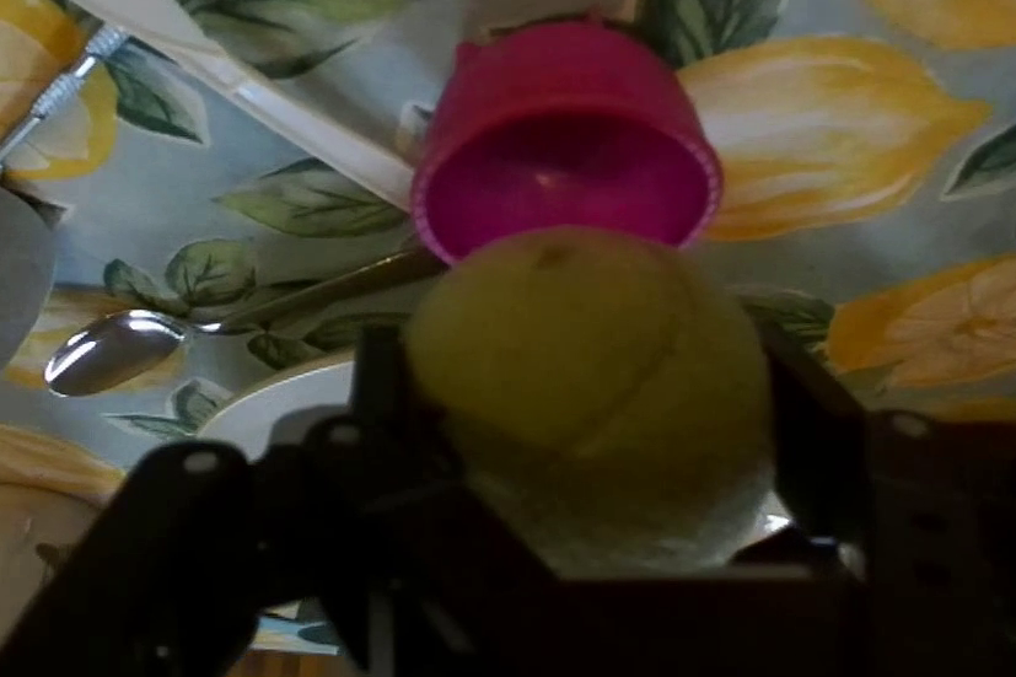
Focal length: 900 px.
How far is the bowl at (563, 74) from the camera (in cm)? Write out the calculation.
Real size: about 5.1 cm
Opposite edges: (423, 148), (700, 125)
Size in pixels = sqrt((700 - 423)^2 + (148 - 125)^2) = 278 px
Depth = focal length * real size / size in pixels = 900 * 5.1 / 278 = 16.5 cm
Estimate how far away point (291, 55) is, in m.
0.19
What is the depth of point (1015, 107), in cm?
19.3
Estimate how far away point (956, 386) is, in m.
0.29
